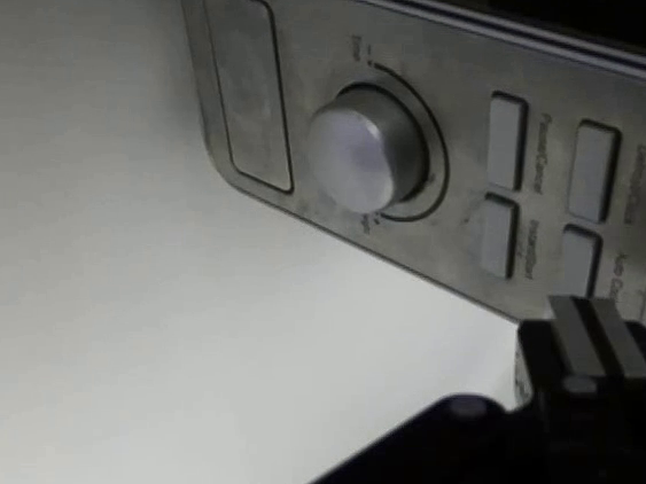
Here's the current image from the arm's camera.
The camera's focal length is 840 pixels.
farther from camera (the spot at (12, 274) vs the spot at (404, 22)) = The spot at (12, 274)
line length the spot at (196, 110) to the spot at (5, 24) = 2.8 inches
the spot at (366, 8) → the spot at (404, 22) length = 0.4 inches
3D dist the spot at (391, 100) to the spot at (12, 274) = 4.9 inches
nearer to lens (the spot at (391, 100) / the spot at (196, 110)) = The spot at (391, 100)
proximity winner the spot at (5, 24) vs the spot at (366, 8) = The spot at (366, 8)
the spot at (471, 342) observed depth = 21.5 inches
